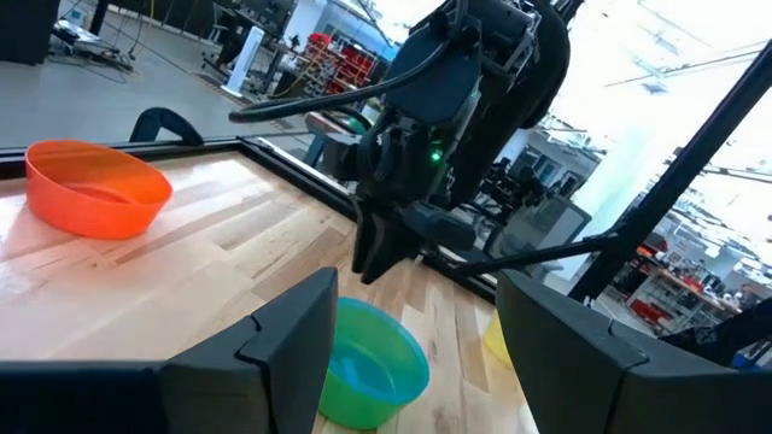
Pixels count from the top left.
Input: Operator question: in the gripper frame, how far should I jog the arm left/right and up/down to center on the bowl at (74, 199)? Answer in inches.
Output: Shift 11.2 in left and 1.7 in down.
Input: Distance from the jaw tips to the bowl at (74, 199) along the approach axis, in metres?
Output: About 0.225 m, forward only.
